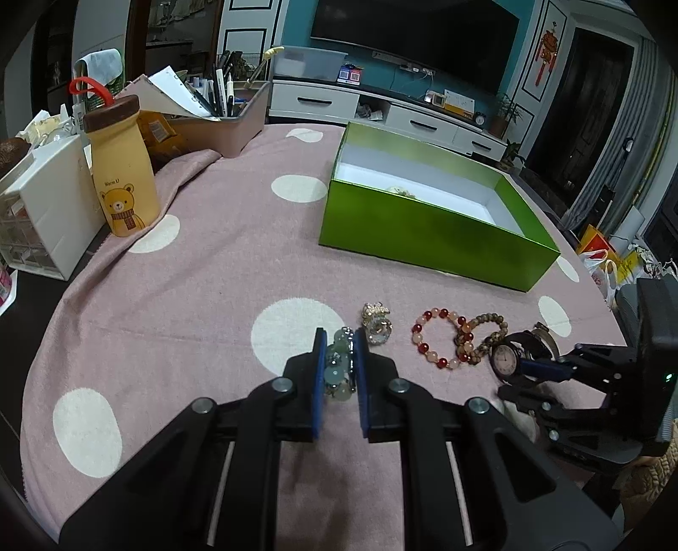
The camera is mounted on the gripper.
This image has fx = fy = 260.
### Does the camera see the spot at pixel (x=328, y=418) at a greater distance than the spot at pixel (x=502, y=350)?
No.

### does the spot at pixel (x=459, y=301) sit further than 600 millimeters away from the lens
No.

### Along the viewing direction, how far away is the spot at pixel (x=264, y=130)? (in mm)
453 millimeters.

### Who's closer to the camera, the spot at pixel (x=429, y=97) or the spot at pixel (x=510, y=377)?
The spot at pixel (x=510, y=377).

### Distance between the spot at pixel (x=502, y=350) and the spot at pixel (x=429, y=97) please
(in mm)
2266 millimeters.

